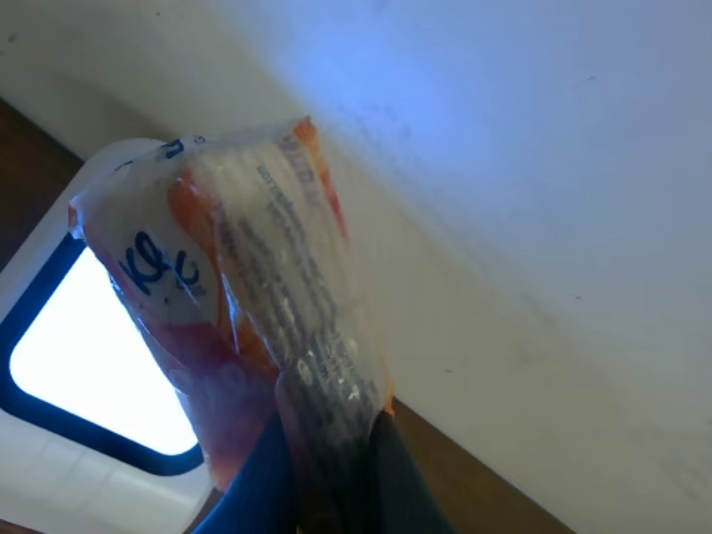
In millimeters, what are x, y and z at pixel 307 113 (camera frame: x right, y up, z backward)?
(-18, 56, -176)

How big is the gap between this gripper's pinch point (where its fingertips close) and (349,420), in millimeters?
22

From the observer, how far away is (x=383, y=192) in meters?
0.196

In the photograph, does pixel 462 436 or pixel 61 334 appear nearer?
pixel 61 334

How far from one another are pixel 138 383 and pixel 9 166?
0.130 metres

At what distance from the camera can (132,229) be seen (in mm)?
78

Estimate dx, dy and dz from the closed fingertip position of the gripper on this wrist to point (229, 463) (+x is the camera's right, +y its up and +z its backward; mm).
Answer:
(-19, -6, -2)

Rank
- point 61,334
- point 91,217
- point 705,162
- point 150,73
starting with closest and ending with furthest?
point 91,217, point 61,334, point 705,162, point 150,73

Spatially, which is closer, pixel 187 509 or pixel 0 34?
pixel 187 509

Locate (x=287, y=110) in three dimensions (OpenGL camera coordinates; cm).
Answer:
(-2.6, 5.8, -17.7)

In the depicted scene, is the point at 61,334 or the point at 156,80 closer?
the point at 61,334

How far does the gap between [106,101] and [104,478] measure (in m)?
0.148

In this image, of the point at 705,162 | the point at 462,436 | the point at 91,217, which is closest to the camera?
the point at 91,217

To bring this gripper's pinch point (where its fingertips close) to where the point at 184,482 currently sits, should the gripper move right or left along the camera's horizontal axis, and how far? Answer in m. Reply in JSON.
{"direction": "left", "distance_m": 0.047}

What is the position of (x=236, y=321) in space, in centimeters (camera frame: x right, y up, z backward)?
(-1.9, -0.9, -7.5)

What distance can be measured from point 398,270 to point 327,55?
105 millimetres

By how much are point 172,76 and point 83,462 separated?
0.136 meters

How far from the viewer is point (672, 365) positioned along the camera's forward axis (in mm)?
231

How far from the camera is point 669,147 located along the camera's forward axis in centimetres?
15.5

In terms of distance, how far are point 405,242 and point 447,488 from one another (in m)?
0.201

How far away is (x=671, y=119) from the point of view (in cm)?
14.9

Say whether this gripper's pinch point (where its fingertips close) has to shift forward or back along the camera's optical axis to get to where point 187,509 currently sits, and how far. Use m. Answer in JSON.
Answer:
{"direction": "forward", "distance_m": 0.054}

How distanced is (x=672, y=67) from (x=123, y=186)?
0.477ft

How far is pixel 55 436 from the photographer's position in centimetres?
12.7

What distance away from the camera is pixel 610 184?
0.169 meters

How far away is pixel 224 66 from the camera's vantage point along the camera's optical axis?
0.169m

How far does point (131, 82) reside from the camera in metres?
0.184
